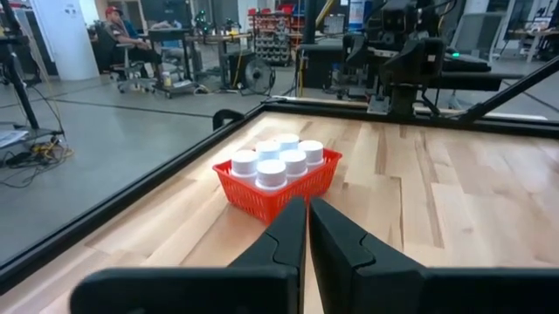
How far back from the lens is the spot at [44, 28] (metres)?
The spot at [44, 28] sits about 3.602 metres away.
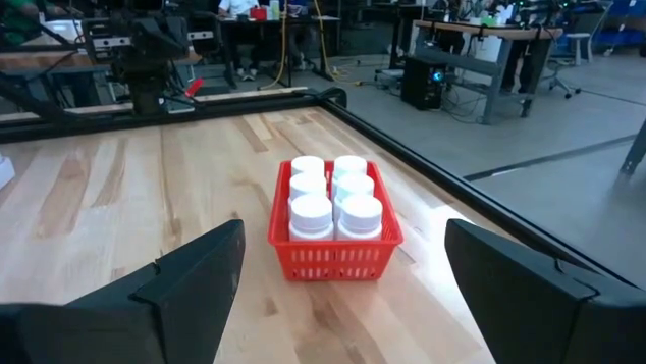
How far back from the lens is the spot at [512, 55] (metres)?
The spot at [512, 55] sits about 3.125 metres away.
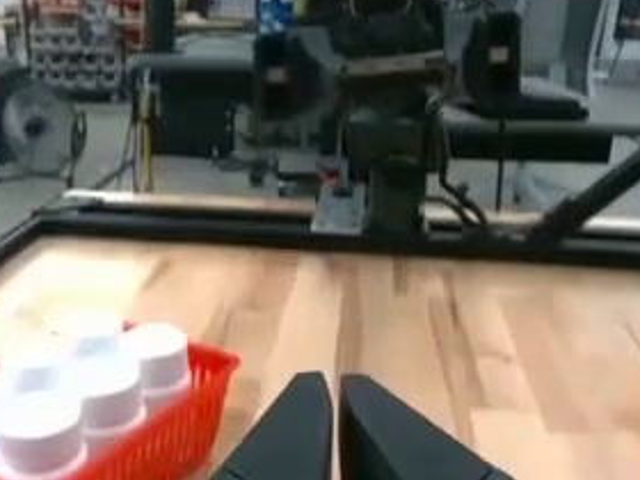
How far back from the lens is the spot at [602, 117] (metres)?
The spot at [602, 117] sits about 1.147 metres away.
